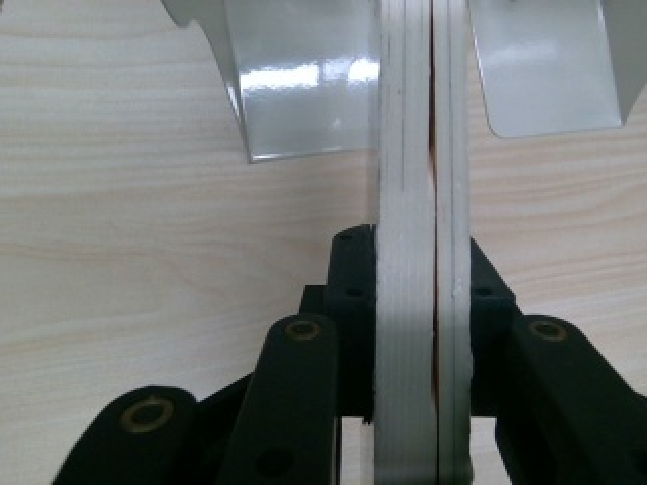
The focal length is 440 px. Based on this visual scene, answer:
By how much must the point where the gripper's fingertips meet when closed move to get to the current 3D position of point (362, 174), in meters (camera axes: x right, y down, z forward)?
(0.001, -0.042, 0.118)

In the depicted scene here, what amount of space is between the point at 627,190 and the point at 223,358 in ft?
0.803

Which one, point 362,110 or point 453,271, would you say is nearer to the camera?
point 453,271

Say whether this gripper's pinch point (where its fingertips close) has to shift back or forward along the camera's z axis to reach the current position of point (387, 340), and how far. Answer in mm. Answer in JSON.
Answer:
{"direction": "back", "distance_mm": 40}

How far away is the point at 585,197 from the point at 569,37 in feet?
0.314

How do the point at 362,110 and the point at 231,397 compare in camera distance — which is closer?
the point at 231,397

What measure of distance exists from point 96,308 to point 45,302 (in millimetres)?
22

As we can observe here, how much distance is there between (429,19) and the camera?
0.076 meters

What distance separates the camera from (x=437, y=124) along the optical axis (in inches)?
2.82

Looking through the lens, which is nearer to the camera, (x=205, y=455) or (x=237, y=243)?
(x=205, y=455)

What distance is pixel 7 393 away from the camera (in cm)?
20.7

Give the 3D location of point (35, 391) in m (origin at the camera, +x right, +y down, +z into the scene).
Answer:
(-0.129, 0.067, 0.208)

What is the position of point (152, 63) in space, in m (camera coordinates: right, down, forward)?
(-0.084, -0.089, 0.224)

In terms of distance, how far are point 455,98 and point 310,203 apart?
155 millimetres

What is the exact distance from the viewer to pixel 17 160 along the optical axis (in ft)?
0.703

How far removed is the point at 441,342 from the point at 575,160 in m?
0.222

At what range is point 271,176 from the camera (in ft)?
0.736

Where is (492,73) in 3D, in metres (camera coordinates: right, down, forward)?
(0.096, -0.096, 0.239)

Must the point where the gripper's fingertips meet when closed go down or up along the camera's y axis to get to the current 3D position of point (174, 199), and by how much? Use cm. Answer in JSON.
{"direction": "up", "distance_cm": 2.8}

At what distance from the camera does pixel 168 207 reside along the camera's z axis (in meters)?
0.219

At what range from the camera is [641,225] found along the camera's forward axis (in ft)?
0.793

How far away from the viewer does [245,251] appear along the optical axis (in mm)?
220

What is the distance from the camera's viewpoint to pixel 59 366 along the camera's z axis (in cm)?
20.9

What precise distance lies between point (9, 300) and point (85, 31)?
0.133 metres

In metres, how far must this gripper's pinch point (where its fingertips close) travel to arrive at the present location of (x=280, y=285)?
0.118
